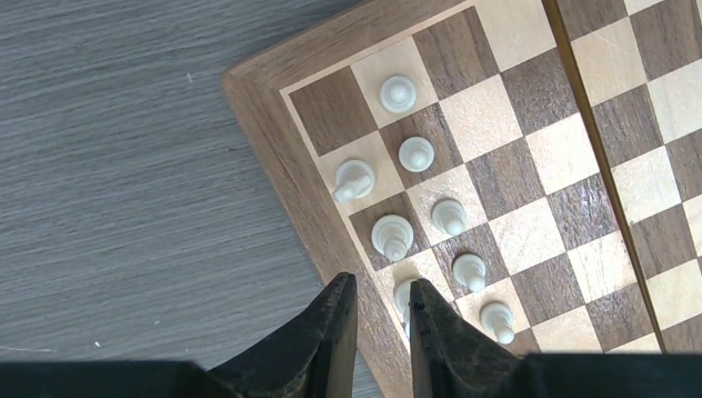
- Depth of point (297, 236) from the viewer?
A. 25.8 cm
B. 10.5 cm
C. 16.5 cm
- A
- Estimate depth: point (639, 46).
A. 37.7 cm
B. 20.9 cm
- B
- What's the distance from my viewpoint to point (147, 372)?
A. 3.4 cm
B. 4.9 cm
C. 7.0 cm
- A
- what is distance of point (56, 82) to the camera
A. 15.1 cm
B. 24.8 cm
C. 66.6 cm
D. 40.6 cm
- B
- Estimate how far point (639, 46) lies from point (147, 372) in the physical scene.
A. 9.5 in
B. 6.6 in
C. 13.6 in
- A
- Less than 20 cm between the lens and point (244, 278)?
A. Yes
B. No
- B
